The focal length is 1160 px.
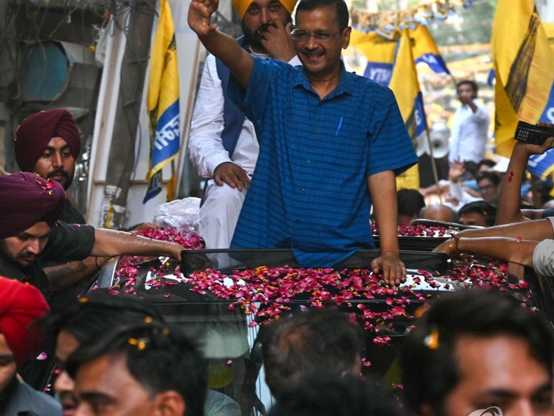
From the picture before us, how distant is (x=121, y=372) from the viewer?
2927mm

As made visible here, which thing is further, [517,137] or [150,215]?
[150,215]

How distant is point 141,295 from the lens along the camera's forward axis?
4.45 metres

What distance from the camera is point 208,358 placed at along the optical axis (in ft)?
13.5

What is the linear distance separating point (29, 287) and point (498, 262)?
2191 millimetres

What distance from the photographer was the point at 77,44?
14.0 meters

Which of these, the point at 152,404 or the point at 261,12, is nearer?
the point at 152,404

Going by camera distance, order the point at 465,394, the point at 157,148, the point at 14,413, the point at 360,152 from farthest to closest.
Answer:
the point at 157,148 → the point at 360,152 → the point at 14,413 → the point at 465,394

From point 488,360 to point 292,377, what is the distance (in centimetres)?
77

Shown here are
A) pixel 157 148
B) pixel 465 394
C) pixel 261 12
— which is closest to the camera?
pixel 465 394

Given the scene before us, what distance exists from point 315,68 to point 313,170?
0.44m

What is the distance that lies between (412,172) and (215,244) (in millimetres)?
6429

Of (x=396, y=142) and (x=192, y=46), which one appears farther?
(x=192, y=46)

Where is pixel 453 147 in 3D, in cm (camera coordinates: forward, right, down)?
(1646, 250, -86)

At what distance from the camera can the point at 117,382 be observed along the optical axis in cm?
290

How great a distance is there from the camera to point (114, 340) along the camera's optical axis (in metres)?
2.99

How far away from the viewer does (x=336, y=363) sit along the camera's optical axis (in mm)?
3356

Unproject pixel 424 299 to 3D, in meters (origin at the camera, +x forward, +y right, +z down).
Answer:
(4.38, 0.55, 0.34)

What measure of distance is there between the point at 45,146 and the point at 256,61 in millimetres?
1381

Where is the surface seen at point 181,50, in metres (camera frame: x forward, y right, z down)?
(10.80, -0.89, -1.46)

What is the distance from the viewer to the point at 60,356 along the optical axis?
339cm

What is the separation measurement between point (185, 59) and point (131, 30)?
0.90 metres

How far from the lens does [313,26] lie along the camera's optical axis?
5023 mm
